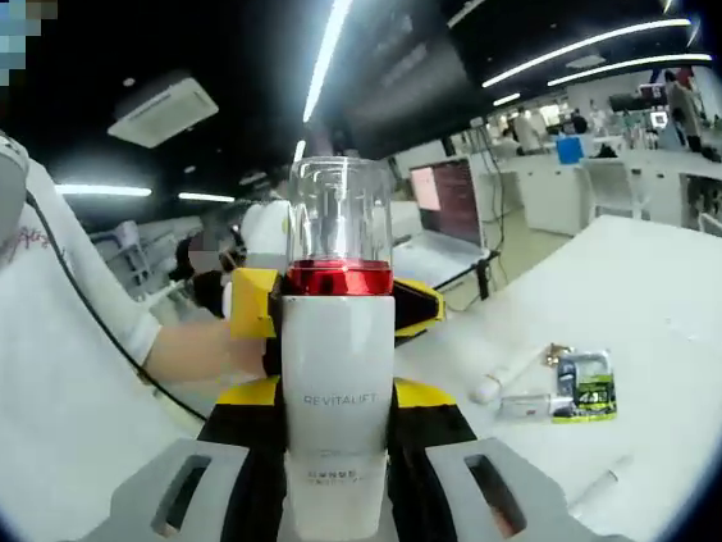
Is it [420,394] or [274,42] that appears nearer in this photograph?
[420,394]

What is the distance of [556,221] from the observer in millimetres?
2234

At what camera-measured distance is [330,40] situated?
5.683ft

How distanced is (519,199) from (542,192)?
2.211 feet

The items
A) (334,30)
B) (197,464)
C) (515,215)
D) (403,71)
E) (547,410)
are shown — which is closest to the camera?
(197,464)

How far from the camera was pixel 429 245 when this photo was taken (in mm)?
829

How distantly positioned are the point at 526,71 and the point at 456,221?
5571 mm

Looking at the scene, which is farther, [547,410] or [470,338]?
[470,338]

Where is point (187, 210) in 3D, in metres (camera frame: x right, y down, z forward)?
(-3.488, -1.205, 4.582)

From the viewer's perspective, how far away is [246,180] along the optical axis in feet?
14.97

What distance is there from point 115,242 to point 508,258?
6.33 meters

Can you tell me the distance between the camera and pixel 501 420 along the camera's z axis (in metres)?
0.35

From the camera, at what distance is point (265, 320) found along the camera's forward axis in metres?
0.09

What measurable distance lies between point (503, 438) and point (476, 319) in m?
0.35

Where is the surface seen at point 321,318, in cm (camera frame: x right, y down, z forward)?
(-1.3, 1.6, 8.8)

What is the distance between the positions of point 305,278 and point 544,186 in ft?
9.78

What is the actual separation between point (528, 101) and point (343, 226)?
6.16 metres

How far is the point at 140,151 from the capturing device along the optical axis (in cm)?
245.2

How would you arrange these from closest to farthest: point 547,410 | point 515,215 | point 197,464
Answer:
point 197,464
point 547,410
point 515,215

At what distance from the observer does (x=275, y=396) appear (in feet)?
0.29

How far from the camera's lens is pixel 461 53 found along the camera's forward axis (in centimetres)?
35.0

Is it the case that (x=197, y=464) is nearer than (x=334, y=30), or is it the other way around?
(x=197, y=464)

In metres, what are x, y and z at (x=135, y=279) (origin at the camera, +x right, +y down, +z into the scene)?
(-4.366, 0.224, 3.931)
